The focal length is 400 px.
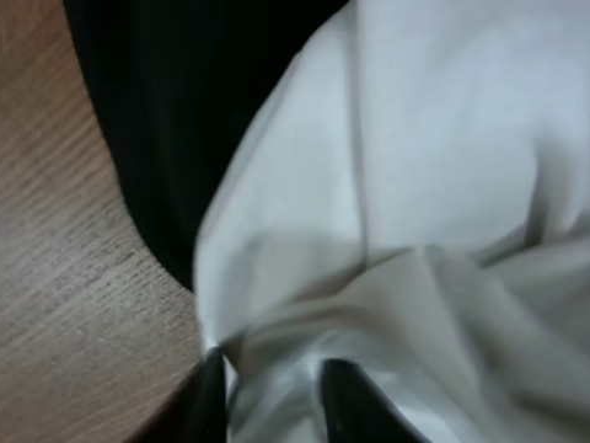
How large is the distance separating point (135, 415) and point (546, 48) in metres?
0.179

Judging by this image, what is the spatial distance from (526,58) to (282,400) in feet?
0.371

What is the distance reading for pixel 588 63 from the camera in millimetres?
101

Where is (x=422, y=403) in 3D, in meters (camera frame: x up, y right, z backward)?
(-0.053, 0.037, -0.117)

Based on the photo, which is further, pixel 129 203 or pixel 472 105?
pixel 129 203

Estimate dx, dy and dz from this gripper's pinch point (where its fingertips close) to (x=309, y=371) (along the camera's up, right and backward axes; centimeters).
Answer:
(-0.9, 0.7, -2.1)

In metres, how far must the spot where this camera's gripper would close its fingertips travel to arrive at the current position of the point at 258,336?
0.028

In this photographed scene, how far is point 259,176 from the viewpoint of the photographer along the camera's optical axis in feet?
0.386

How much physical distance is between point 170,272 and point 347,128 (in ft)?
0.250

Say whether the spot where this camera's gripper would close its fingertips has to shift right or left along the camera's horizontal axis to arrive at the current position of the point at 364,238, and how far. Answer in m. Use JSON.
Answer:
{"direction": "right", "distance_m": 0.023}

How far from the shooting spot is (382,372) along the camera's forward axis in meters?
0.116

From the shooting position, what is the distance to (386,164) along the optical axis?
112mm

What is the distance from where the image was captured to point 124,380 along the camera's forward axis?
0.488 ft

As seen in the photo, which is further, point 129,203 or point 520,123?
point 129,203

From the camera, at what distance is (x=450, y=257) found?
0.116m

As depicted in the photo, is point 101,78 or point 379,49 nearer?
point 379,49

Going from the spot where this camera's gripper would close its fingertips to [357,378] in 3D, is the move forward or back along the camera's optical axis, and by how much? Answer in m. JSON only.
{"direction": "back", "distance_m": 0.020}

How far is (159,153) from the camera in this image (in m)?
0.126

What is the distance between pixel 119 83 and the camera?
0.124 meters

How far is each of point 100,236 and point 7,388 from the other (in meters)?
0.083

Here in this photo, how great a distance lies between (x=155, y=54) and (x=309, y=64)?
0.048 metres

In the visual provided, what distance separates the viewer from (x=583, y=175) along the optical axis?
0.348 feet

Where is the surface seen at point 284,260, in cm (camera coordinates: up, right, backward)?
(-1.2, -0.3, -12.3)

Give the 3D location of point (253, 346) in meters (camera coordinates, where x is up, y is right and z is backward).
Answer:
(-0.038, -0.012, -0.120)

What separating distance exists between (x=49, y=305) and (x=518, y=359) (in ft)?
0.525
